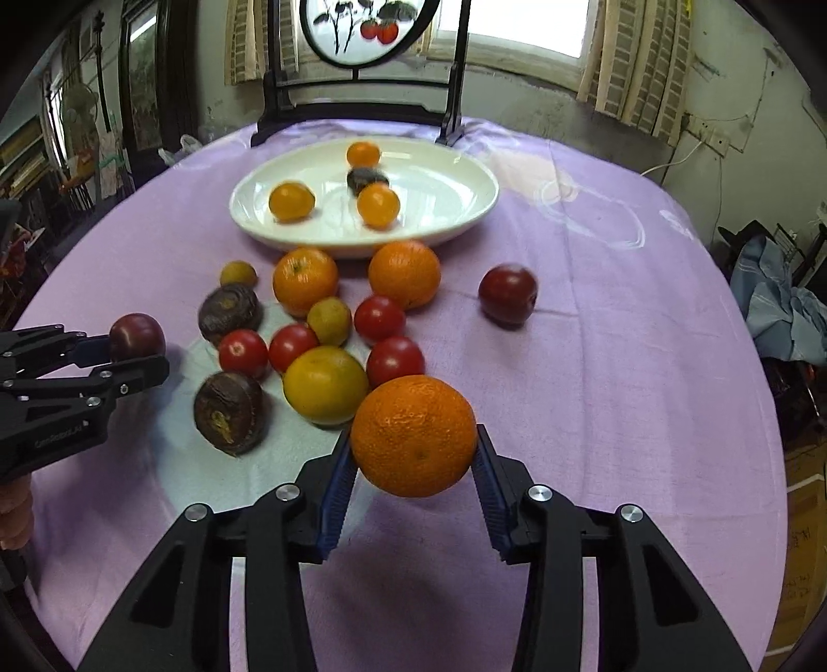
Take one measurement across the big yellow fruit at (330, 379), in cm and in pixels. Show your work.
True size ≈ 3.7 cm
Edges: (300, 414), (352, 355)
Size in pixels = √((352 - 300)² + (414 - 355)²) = 79 px
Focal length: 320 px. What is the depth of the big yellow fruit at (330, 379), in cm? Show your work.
Distance = focal length × true size / size in pixels = 320 × 3.7 / 79 = 15.0 cm
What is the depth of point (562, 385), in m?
0.18
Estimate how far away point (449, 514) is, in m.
0.13
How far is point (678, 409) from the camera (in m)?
0.17
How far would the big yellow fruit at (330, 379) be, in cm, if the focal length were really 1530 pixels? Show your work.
Distance = focal length × true size / size in pixels = 1530 × 3.7 / 79 = 71.7 cm
